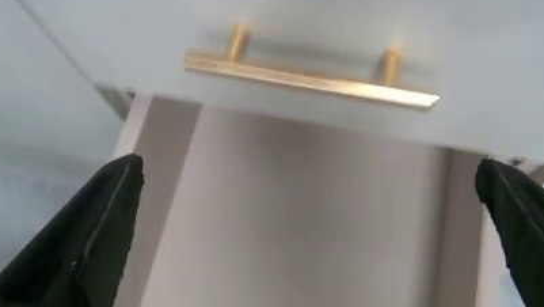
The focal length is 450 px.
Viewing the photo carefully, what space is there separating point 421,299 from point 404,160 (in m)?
0.157

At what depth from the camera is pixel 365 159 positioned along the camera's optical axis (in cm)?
52.3

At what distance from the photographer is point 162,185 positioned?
0.470 meters

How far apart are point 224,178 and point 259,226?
7.0cm

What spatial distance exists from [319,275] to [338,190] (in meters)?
0.099

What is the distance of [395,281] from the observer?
1.560 ft

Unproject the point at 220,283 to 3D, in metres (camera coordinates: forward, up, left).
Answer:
(0.495, -0.146, 0.058)

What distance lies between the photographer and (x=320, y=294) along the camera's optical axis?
481 millimetres

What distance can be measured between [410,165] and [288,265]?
0.183 metres

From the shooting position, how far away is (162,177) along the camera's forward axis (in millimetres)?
465

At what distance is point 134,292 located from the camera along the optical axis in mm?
464

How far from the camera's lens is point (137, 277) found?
46.3cm

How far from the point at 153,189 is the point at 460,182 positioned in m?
0.312

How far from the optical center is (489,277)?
346mm

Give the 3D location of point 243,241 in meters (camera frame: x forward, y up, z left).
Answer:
(0.508, -0.101, 0.033)

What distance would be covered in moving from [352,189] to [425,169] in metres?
0.088

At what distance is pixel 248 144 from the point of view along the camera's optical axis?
0.539 m

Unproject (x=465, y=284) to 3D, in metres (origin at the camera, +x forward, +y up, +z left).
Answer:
(0.371, -0.112, -0.166)
